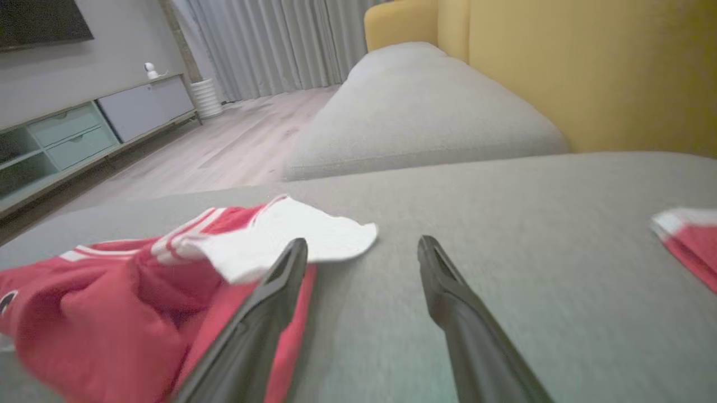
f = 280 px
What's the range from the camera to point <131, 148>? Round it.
Around 8 ft.

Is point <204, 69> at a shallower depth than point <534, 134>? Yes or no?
no

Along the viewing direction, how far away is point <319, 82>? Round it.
The camera is 11 ft from point <319, 82>.

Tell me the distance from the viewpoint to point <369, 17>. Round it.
Maybe 7 ft.

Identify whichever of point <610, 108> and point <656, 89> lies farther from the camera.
The more distant is point <610, 108>.

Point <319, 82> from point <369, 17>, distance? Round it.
That's roughly 4 ft.

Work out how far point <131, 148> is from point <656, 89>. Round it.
Best guess: 11 ft.

